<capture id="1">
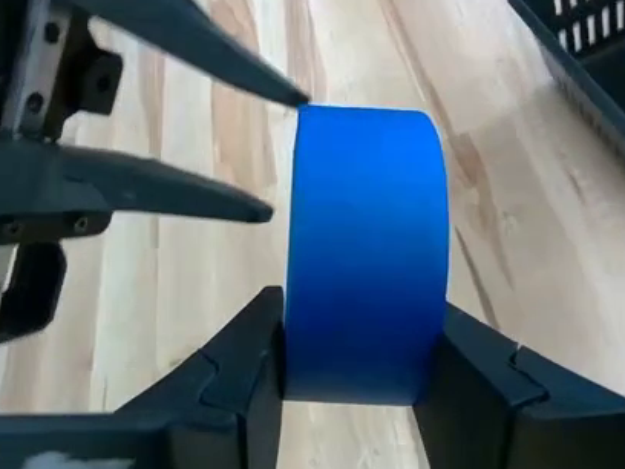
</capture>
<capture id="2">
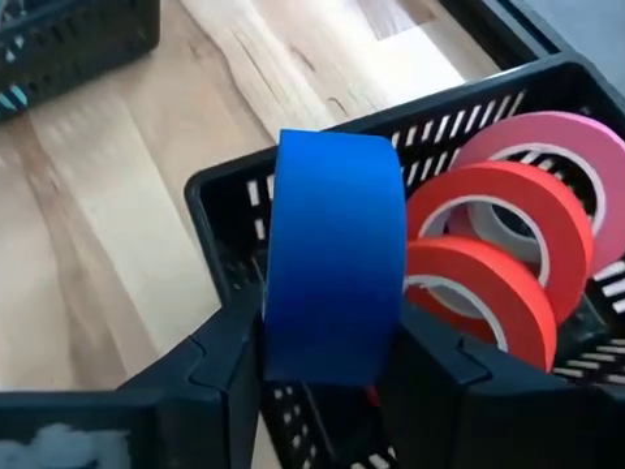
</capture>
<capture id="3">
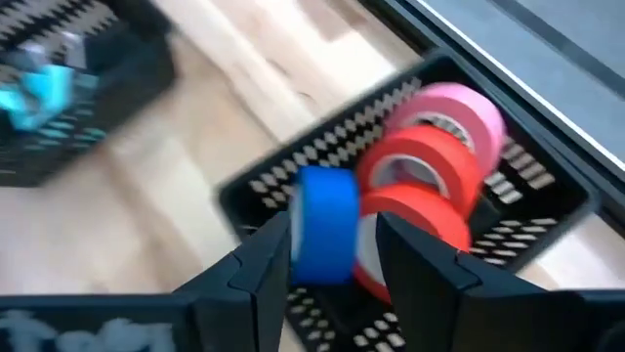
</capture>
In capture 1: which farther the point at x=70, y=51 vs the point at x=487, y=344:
point at x=70, y=51
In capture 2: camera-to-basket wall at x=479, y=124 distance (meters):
0.17
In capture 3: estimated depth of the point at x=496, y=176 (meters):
0.20
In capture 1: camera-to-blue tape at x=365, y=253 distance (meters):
0.08
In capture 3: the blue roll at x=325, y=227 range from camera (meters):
0.14
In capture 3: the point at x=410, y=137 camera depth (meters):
0.16
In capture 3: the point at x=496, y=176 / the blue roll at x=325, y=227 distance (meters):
0.13
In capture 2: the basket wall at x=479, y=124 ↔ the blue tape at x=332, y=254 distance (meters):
0.12
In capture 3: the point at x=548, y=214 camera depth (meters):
0.17
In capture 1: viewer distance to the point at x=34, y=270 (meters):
0.18
